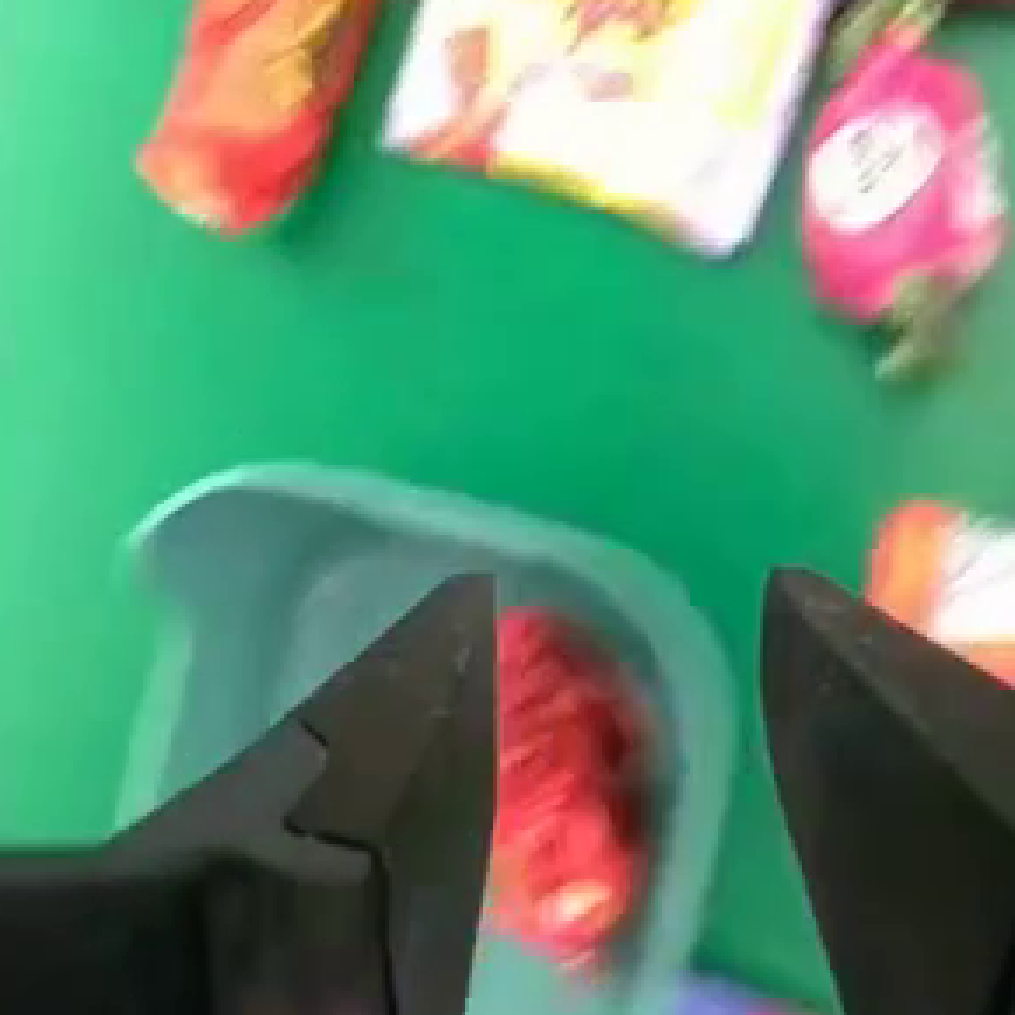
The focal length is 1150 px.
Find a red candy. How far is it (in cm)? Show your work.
Pixel: (565, 775)
Edge pixels: (564, 966), (576, 631)
Apparent size = sqrt((576 - 564)^2 + (966 - 631)^2) = 335 px
Real size: about 5.8 cm
Distance = focal length * real size / apparent size = 1150 * 5.8 / 335 = 19.9 cm
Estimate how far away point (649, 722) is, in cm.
21.2
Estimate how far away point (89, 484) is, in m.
0.263
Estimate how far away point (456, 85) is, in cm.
23.8
